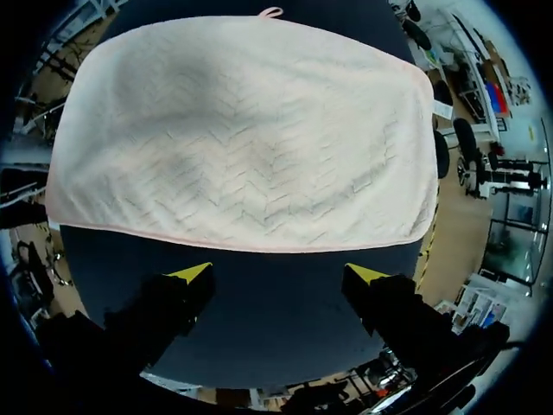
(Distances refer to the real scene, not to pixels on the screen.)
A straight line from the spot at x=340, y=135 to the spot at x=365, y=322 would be 19.7 centimeters long.
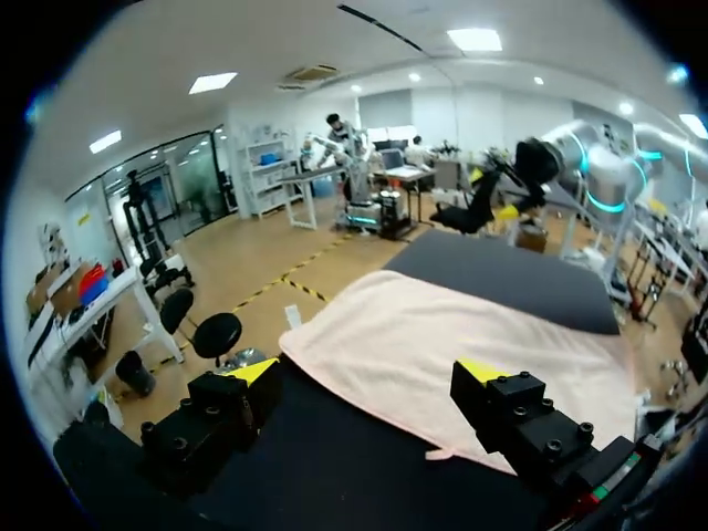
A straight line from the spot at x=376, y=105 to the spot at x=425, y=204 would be 236.9 centimeters long.
